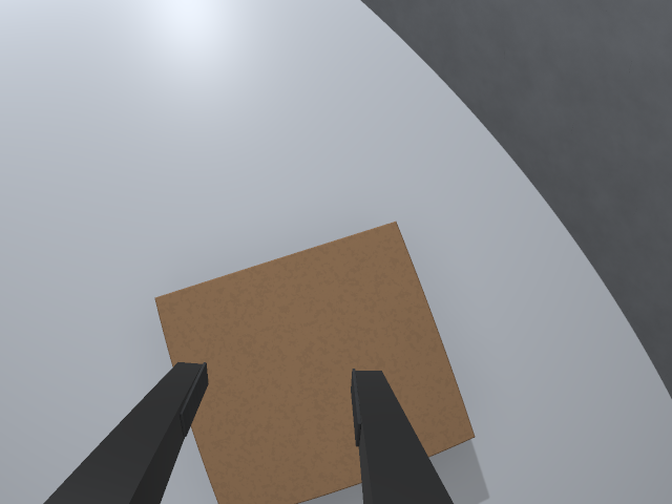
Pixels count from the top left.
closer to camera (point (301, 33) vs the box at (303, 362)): the box at (303, 362)
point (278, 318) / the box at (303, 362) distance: 25 millimeters
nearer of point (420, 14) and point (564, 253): point (564, 253)
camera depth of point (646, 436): 229 millimeters
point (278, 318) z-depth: 213 millimeters
